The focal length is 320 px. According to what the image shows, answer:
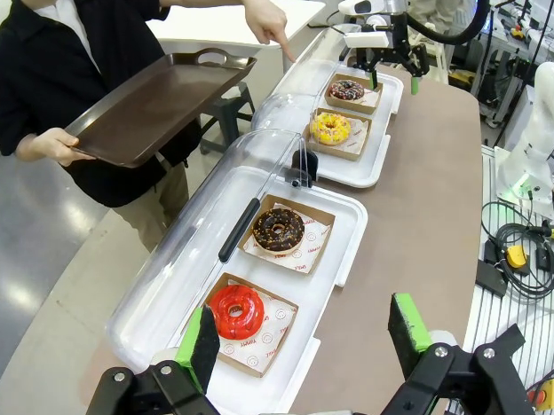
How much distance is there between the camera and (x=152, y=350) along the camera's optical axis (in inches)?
18.20

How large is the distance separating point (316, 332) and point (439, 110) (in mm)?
795

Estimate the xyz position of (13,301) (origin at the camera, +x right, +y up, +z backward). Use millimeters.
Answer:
(-1532, -540, -1374)

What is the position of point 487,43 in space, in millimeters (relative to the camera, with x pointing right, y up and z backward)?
(1687, 1310, -1948)

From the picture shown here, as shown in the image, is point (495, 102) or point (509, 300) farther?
point (495, 102)

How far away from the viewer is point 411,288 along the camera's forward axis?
0.559 m

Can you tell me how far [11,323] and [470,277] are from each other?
2096 mm

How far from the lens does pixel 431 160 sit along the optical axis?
77.7 cm

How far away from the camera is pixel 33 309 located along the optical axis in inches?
53.92

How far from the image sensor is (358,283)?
1.853 ft

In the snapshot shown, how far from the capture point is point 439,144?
0.815 metres

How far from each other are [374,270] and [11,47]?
0.814 metres

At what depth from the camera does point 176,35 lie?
3.830 ft

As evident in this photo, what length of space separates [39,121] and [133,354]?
488mm

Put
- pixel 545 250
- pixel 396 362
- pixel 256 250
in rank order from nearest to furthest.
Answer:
pixel 396 362
pixel 256 250
pixel 545 250

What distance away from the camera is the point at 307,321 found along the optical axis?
51.4 cm

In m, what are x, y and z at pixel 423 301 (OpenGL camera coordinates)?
(0.273, -0.174, -0.541)

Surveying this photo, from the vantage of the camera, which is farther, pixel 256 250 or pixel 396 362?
pixel 256 250

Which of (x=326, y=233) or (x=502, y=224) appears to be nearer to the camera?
(x=326, y=233)

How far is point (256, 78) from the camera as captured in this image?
102.40 inches

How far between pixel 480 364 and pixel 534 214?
1.054m

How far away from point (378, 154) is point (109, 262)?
1494 mm

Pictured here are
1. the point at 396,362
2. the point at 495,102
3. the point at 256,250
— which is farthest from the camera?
the point at 495,102
